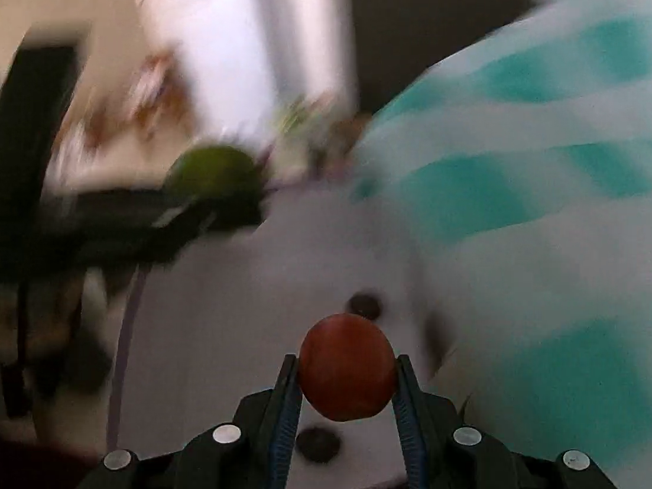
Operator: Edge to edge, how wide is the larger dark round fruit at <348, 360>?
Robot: I'd say 0.03 m.
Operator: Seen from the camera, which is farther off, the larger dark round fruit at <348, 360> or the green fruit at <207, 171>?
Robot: The green fruit, I'd say.
